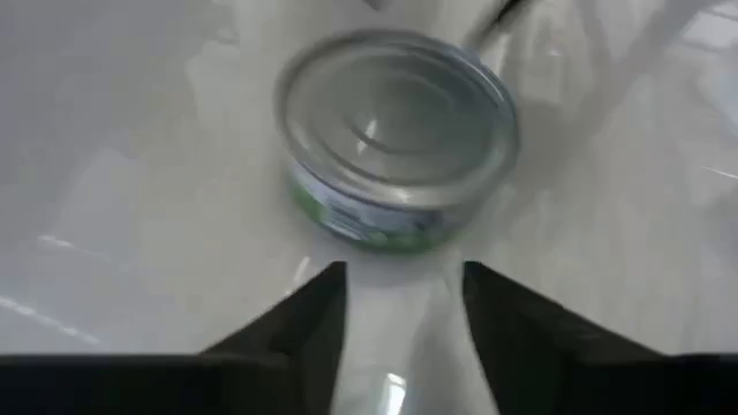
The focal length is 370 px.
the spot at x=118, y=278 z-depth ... 120 mm
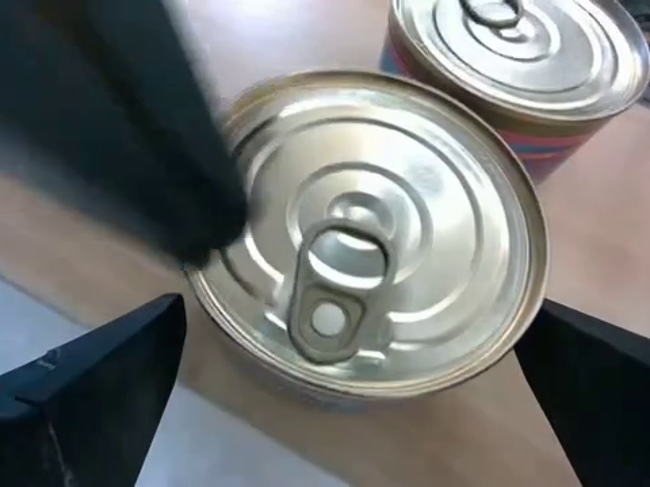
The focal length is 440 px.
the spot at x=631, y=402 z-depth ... 73 mm
